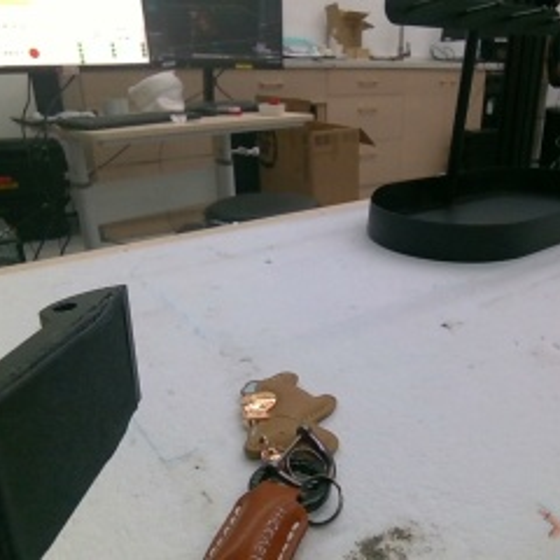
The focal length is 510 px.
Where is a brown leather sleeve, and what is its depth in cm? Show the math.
Location: (262, 530)
Endpoints: (227, 520), (306, 520)
Span in the image = 306 - 227 = 79 px
Real span ≈ 2.3 cm
Distance from the camera = focal length × real span / span in the image = 510 × 2.3 / 79 = 14.8 cm
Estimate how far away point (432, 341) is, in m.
0.273
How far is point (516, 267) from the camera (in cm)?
37.9
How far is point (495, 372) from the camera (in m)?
0.245
